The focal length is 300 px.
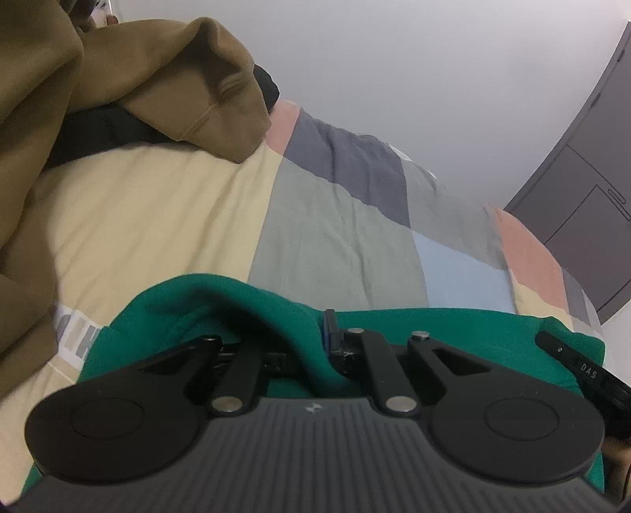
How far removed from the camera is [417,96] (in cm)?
113.1

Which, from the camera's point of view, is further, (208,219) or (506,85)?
(506,85)

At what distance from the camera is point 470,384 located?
62 mm

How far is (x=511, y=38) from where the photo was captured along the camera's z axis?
2.728ft

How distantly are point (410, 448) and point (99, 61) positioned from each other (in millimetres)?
272

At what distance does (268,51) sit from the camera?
3.431 ft

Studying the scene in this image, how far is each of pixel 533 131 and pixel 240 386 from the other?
5.519 feet

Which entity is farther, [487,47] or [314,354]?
[487,47]

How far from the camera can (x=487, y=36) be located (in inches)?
33.81

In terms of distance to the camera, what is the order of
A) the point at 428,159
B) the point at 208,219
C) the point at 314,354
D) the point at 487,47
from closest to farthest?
the point at 314,354
the point at 208,219
the point at 487,47
the point at 428,159

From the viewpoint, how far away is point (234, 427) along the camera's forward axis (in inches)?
2.02

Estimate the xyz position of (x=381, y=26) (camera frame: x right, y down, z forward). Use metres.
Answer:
(0.273, -0.921, 0.927)

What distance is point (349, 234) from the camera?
25.8 cm

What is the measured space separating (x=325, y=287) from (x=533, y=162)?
1.64m

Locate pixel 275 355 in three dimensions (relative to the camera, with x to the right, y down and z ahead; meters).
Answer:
(-0.013, 0.034, 0.091)

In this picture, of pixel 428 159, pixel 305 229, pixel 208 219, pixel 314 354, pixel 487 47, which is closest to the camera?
pixel 314 354

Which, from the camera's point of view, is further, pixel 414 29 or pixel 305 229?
pixel 414 29

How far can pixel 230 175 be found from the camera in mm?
239

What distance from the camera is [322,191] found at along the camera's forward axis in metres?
0.28

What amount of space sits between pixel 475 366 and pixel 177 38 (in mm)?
296

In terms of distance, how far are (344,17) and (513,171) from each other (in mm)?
1154

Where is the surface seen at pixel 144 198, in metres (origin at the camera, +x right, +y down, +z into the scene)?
(-0.123, -0.038, 0.185)

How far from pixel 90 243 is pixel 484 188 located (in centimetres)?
168.1
